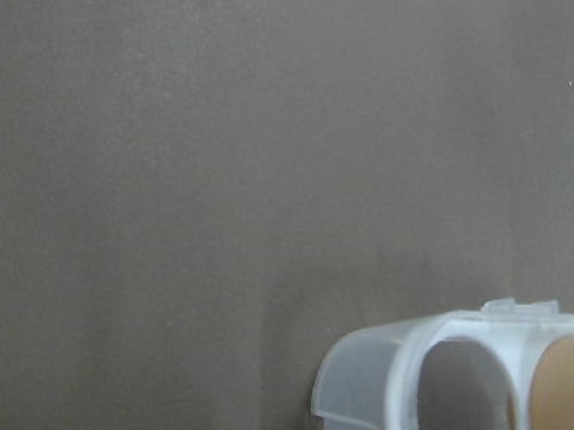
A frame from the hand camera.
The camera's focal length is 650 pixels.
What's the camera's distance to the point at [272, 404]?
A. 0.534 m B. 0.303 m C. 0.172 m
C.

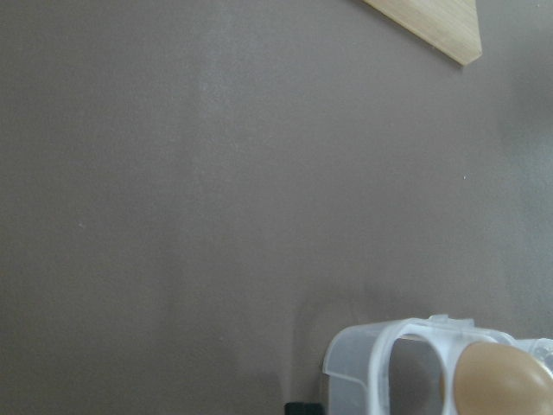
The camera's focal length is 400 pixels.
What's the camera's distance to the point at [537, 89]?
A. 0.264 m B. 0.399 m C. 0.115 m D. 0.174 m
B.

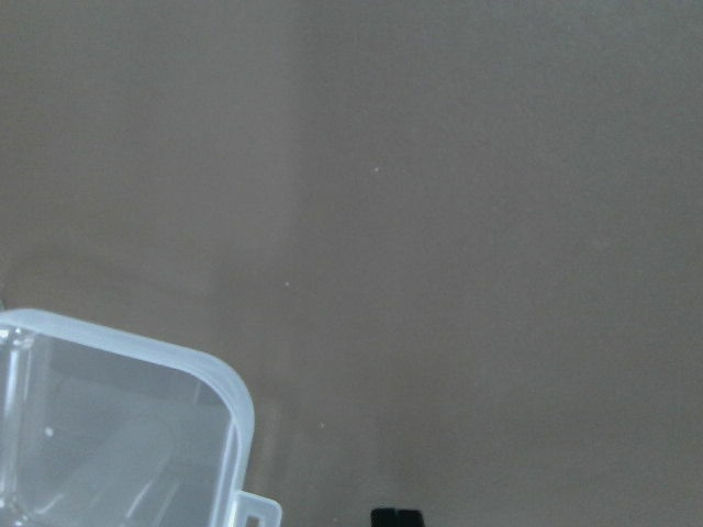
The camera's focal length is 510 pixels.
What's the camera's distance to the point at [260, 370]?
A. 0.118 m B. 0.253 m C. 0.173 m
C.

